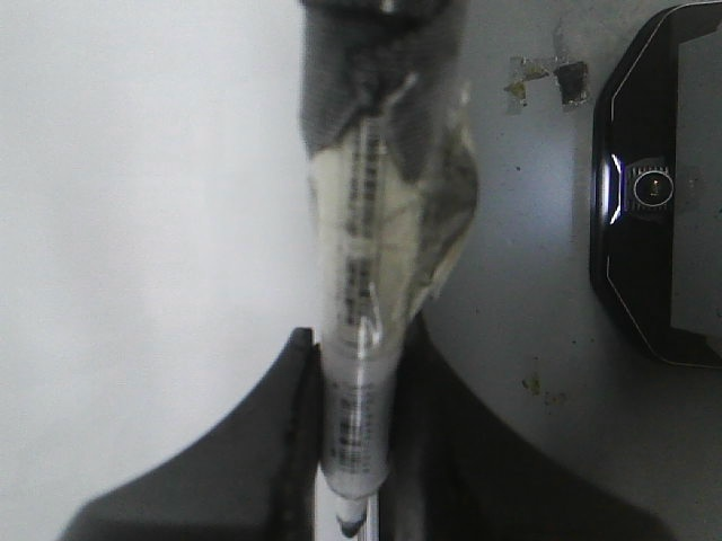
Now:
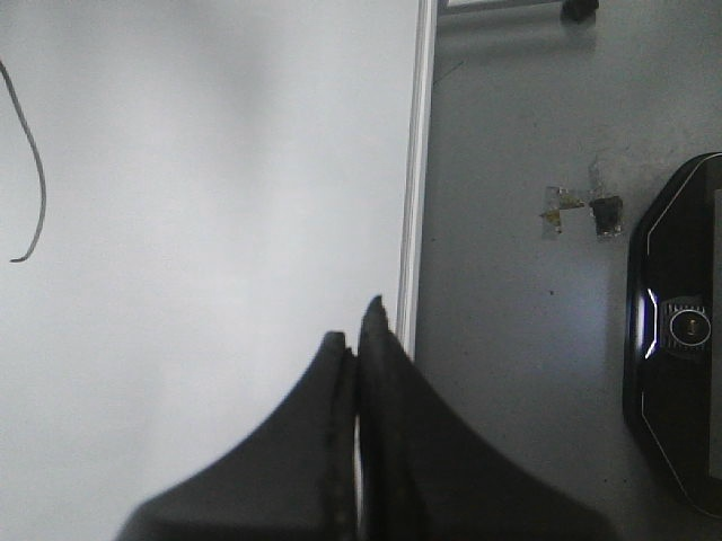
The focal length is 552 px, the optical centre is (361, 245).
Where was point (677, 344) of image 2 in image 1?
[641, 206]
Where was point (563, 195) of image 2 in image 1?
[527, 65]
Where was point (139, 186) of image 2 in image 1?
[36, 63]
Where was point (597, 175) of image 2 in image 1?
[561, 40]
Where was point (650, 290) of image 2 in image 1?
[614, 155]
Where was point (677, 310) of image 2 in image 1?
[641, 173]
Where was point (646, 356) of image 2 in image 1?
[612, 221]
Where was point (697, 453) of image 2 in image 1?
[660, 308]
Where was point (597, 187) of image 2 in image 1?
[561, 53]
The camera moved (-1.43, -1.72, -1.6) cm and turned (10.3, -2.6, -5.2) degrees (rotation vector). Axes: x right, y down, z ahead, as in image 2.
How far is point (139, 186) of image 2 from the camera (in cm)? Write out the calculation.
In image 1: (36, 63)
Lens distortion: small
Without the rotation = (36, 63) rotated by (-10.3, 2.6, 5.2) degrees = (94, 146)
Shift in x = 94 - 139 = -45 px
Pixels from centre = 94 - 361 = -267 px
Depth = (focal length * move right - pixels from centre * move ahead) / shift = (552 * (-1.43) - (-267) * (-1.6)) / (-45) = (-789.36 - 427.2) / (-45) = -1216.56 / (-45) = 27.0 cm
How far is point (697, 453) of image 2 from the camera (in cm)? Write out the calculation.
In image 1: (660, 308)
Lens distortion: small
Without the rotation = (660, 308) rotated by (-10.3, 2.6, 5.2) degrees = (695, 445)
Shift in y = 445 - 453 = -8 px, too small to triangulate
Estimated depth: about 77.9 cm
